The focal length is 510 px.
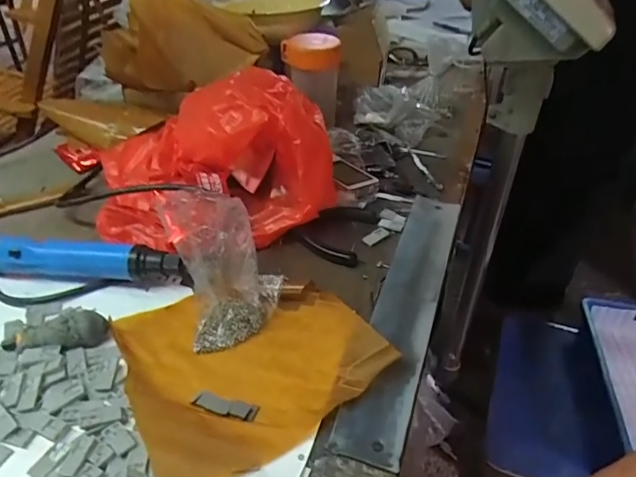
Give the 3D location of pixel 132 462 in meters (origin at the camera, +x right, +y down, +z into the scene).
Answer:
(-0.125, 0.151, 0.339)

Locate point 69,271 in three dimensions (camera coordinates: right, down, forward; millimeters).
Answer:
(-242, 32, 493)

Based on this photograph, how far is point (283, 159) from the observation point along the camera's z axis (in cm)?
59.4

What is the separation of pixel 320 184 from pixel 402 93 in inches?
13.80

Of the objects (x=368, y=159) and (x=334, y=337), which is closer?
(x=334, y=337)

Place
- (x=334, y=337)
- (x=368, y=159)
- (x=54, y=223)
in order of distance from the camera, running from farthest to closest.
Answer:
(x=368, y=159) → (x=54, y=223) → (x=334, y=337)

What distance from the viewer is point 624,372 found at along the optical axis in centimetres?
108.6

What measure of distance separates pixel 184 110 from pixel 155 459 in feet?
1.37

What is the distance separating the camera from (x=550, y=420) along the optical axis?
3.318 ft

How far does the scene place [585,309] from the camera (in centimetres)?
114.2

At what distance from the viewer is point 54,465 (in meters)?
0.35

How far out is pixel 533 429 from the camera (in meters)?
1.00

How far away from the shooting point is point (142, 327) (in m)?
0.45

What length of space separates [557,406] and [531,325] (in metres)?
0.20

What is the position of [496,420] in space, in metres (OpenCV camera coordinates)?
(0.353, 0.361, 1.003)

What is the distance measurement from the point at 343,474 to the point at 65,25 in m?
1.43

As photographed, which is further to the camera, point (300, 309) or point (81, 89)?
point (81, 89)

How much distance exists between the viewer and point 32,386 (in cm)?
39.4

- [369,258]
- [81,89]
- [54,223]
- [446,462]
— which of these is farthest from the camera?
[446,462]

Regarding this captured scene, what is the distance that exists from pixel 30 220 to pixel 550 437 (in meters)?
0.97

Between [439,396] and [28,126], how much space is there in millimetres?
1320

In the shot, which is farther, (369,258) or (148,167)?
(148,167)

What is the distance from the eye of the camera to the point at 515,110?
707mm
